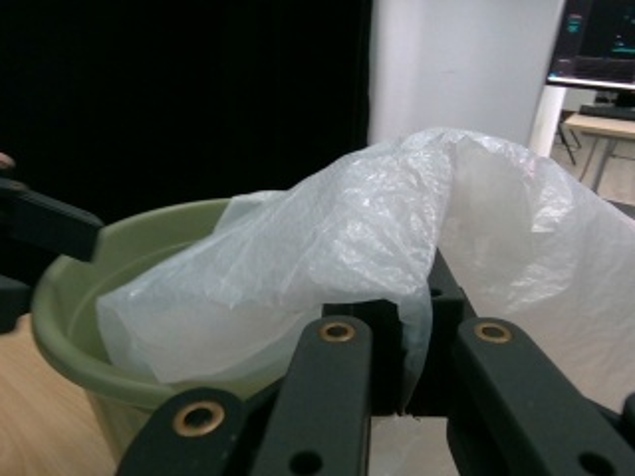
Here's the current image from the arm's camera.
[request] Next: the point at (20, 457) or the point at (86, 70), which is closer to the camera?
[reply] The point at (20, 457), it seems.
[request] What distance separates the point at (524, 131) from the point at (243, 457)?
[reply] They're about 73.7 inches apart.
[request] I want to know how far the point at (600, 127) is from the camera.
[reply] Somewhere near 51.0 inches.
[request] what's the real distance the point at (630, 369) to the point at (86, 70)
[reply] Approximately 51.4 inches.
